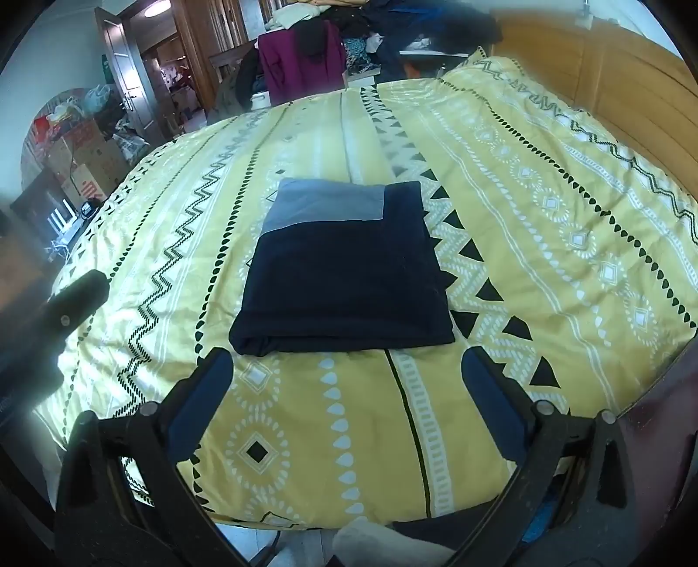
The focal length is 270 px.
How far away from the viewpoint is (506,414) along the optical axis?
6.8 centimetres

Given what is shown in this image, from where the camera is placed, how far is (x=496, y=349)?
0.791 ft

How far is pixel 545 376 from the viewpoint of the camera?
0.206 metres

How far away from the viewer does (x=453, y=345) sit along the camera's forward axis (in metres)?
0.258

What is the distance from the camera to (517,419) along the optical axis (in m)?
0.061

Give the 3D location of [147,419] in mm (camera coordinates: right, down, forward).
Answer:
(-60, 42, 56)

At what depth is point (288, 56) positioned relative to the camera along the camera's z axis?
1.121 metres

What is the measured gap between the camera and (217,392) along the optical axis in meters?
0.088

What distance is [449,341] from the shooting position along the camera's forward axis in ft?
0.846

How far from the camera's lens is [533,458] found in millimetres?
45
